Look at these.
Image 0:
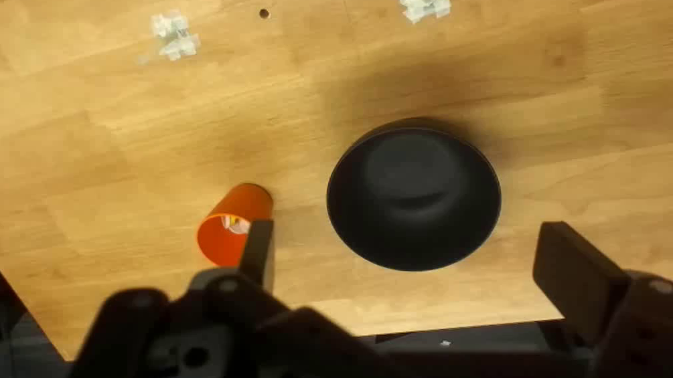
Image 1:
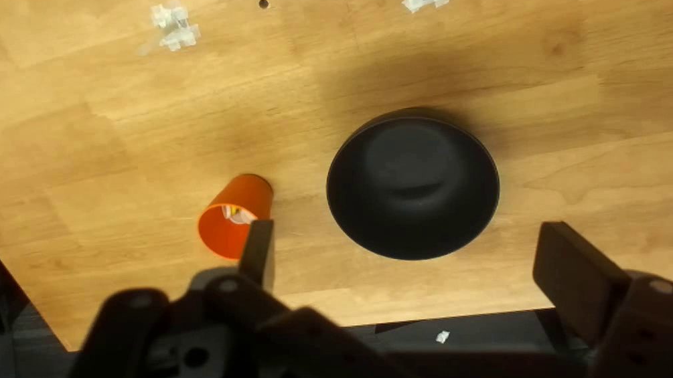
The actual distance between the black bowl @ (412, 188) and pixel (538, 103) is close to 156 mm.
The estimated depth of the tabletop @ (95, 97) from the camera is 555 mm.
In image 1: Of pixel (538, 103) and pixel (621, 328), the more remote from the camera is pixel (538, 103).
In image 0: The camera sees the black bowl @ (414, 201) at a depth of 562 mm.
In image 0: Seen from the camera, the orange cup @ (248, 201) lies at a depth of 541 mm.
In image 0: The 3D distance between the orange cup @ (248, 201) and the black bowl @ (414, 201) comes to 187 mm.
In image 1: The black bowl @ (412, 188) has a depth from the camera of 565 mm.
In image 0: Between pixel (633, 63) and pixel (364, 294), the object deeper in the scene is pixel (364, 294).
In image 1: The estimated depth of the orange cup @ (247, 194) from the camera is 536 mm.
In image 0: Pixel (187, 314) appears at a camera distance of 111 mm.
